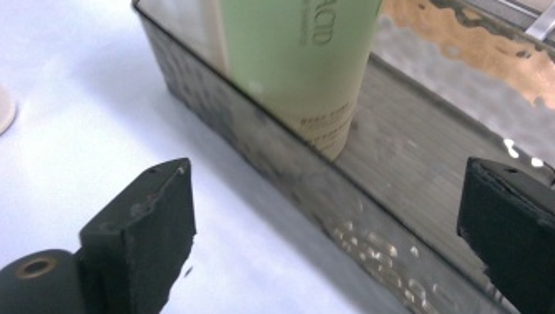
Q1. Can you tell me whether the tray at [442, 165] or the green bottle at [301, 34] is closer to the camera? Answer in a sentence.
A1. Between the tray at [442, 165] and the green bottle at [301, 34], the lens is nearest to the green bottle.

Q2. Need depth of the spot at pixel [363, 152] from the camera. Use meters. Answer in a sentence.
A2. The range from the camera to the spot at pixel [363, 152] is 0.250 meters.

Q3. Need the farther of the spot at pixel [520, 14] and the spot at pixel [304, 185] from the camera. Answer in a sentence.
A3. Measured from the camera, the farther of the spot at pixel [520, 14] and the spot at pixel [304, 185] is the spot at pixel [520, 14].

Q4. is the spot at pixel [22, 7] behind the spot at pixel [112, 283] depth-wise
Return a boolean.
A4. True

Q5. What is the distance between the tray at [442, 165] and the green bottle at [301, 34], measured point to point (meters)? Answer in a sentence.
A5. The distance separating the tray at [442, 165] and the green bottle at [301, 34] is roughly 0.157 meters.

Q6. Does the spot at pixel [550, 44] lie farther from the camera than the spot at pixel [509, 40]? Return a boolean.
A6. True

